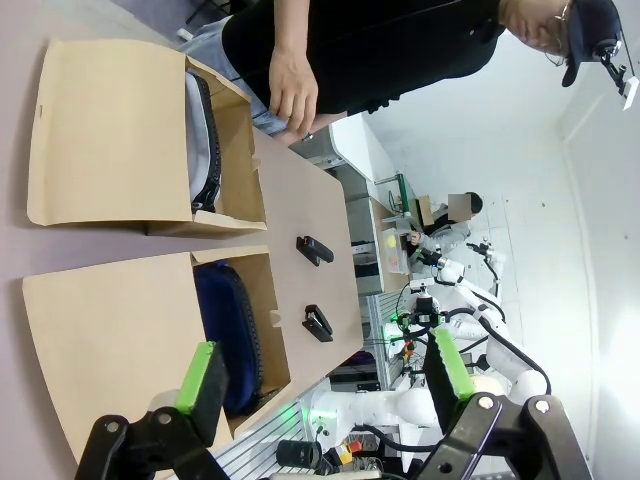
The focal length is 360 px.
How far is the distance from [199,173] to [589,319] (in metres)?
3.314

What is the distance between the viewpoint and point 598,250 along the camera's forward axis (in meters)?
2.409

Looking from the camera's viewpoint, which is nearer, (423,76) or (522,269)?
(423,76)

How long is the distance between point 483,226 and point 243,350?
2905mm

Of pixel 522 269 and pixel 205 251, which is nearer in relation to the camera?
pixel 205 251

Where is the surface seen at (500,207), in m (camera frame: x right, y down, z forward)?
(1.571, -0.329, 2.879)

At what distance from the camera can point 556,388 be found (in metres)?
2.556

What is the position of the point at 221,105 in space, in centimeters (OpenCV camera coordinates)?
(-17.3, -24.6, 59.2)

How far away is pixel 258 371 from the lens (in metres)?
0.484

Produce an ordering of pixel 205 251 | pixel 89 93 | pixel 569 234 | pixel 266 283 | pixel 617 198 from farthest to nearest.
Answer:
1. pixel 569 234
2. pixel 617 198
3. pixel 266 283
4. pixel 205 251
5. pixel 89 93

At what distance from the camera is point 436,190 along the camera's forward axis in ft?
10.193

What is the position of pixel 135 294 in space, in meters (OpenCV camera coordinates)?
(-0.192, 0.051, 0.343)

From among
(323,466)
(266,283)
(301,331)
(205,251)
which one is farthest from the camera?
(323,466)

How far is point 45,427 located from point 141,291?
0.611ft

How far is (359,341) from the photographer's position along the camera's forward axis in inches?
46.43

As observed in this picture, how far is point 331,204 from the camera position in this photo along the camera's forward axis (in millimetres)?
1147

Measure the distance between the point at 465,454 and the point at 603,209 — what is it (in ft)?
10.404

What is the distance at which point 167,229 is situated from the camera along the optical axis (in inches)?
17.69

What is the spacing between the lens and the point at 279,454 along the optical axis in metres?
0.858

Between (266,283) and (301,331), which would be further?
(301,331)

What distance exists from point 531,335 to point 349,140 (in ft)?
7.793

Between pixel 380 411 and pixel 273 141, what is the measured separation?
0.812 metres

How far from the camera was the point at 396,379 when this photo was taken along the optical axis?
226.4 cm
